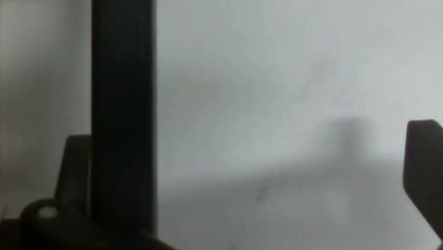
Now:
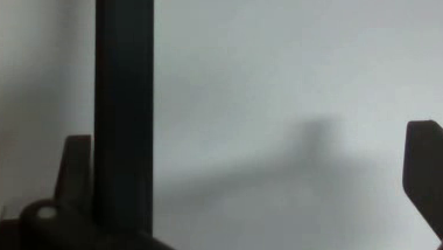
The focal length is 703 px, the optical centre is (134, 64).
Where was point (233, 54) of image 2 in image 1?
out of view
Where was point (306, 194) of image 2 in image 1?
out of view
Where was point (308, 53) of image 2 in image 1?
out of view
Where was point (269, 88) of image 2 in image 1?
out of view
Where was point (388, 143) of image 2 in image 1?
out of view
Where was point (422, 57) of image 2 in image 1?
out of view
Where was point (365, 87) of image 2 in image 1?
out of view
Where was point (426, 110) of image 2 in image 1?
out of view
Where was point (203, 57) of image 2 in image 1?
out of view
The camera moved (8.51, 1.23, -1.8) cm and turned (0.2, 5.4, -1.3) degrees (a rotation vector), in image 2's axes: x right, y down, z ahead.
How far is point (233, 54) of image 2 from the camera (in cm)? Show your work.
Same point in image 1: out of view, so can't triangulate
Depth: about 24.1 cm
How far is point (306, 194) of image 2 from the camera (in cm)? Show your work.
Same point in image 1: out of view, so can't triangulate
Depth: about 23.5 cm
